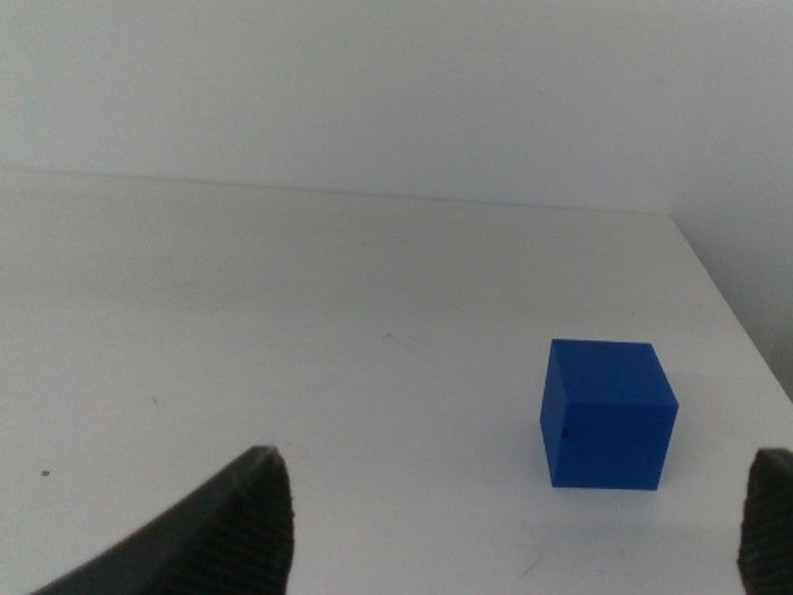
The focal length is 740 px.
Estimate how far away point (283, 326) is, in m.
0.45
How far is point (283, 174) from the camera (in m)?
0.62
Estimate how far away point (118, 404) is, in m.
0.37
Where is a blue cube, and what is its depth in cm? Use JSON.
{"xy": [610, 415], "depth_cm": 32.3}
